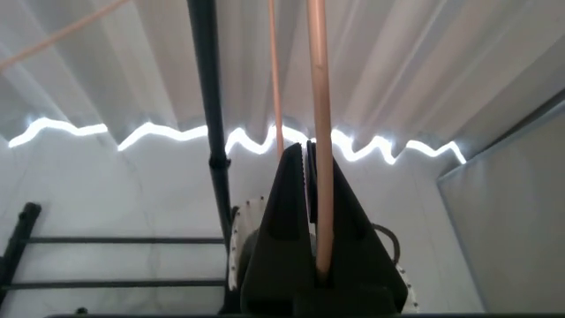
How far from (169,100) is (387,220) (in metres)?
0.974

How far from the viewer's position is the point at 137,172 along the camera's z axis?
1128 millimetres

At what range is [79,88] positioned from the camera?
0.977 metres

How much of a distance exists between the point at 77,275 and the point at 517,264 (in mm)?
1491

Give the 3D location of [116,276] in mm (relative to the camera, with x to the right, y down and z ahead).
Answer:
(-556, 394, 952)

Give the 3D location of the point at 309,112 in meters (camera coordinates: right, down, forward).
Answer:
(0.112, -0.183, 1.124)

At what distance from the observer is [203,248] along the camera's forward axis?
1.031 metres

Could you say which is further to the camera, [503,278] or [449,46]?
[503,278]

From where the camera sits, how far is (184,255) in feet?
3.316

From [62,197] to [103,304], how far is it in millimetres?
428

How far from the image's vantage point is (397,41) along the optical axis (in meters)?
0.814

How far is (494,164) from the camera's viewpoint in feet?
3.496

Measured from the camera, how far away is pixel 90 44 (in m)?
0.830

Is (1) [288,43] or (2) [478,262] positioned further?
(2) [478,262]

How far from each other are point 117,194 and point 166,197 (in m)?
0.181

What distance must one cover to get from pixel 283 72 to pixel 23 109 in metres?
0.989

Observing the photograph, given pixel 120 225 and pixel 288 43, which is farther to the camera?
pixel 120 225

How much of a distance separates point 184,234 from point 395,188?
0.894m

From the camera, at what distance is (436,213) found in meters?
1.226

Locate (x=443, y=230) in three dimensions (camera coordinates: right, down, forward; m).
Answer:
(0.684, 0.302, 1.192)

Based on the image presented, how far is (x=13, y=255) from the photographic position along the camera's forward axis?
918 millimetres
